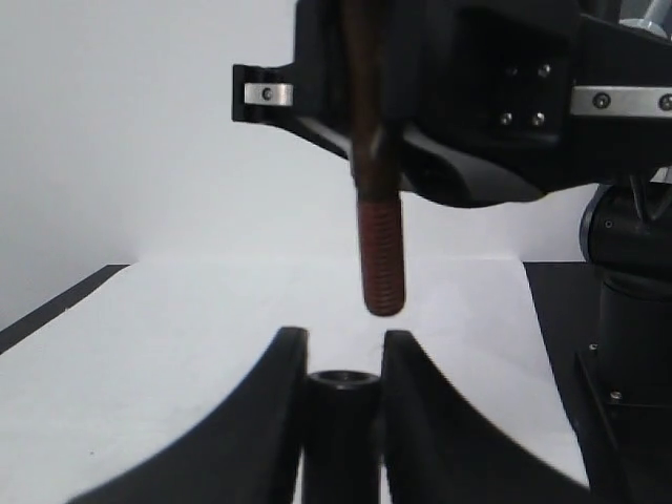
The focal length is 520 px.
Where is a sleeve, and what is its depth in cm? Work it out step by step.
Pixel: (341, 404)
Opposite edges: (303, 436), (381, 437)
Apparent size = sqrt((381 - 303)**2 + (437 - 436)**2) = 78 px
Actual size ~ 1.6 cm
Depth = focal length * actual size / apparent size = 520 * 1.6 / 78 = 10.7 cm
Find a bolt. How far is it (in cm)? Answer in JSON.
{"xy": [380, 252], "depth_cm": 10.5}
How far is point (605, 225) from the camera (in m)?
0.39
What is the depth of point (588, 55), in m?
0.14
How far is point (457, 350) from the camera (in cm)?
50.2
